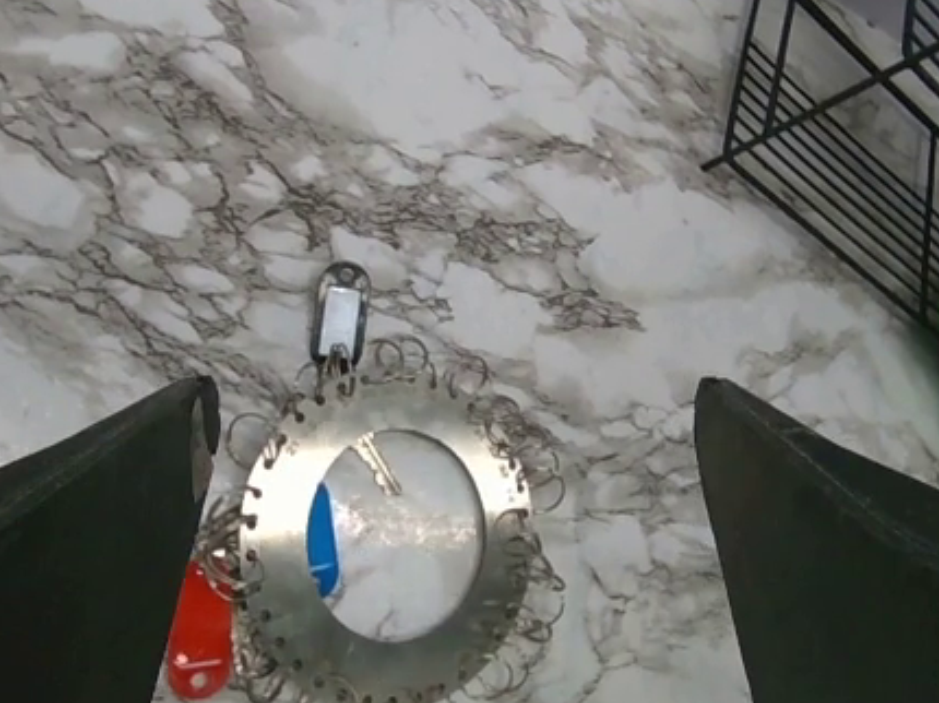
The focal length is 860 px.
Prompt: In normalised coordinates running from -1 at the right edge to +1 at the left edge, is the red key located at (199, 636)'s horizontal coordinate negative or positive?
Response: Positive

Prompt: Is it false that the blue key located at (322, 542) sits left of the photo's centre?
Response: No

Prompt: Relative to the blue key located at (322, 542), is a leftward gripper move in the camera view a move away from or toward it?
Response: Toward

